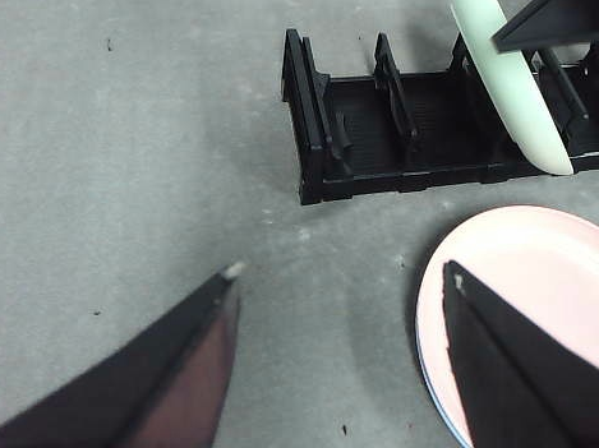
1. Which direction and how far sideways to align the fingertips with the rack at (359, 137), in inches?
0.5 inches right
2. How far ahead of your fingertips is the pink plate at (562, 309), counting only the way the gripper faces, in inches?
10.2 inches
3. how far should the hand go to the side and up or down to be in front of the pink plate at (562, 309)
Use inches.
6.4 inches right and 7.8 inches down
4. What is the fingertip distance to the green plate at (505, 91), in inches?
11.1 inches
5. gripper pushed 9 inches where it points... still short of the rack at (359, 137)?
yep
